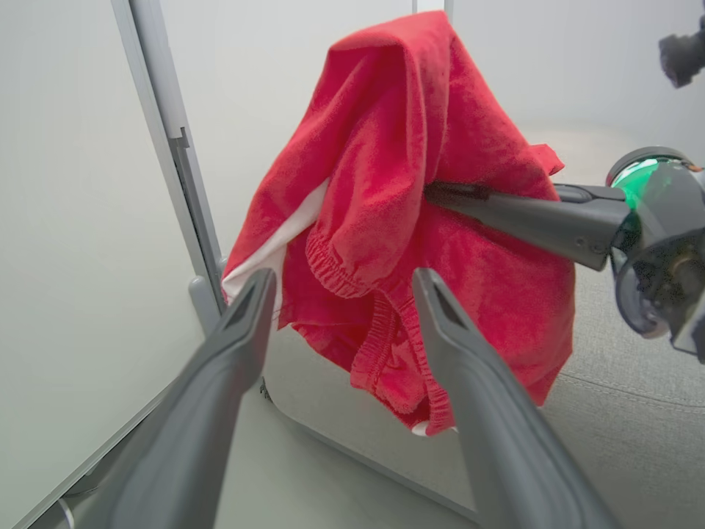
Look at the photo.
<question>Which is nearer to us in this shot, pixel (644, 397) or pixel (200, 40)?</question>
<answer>Pixel (644, 397)</answer>
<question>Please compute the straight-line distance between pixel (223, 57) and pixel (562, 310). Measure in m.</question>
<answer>About 0.680m</answer>
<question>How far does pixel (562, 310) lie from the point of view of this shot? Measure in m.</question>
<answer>About 0.167m</answer>
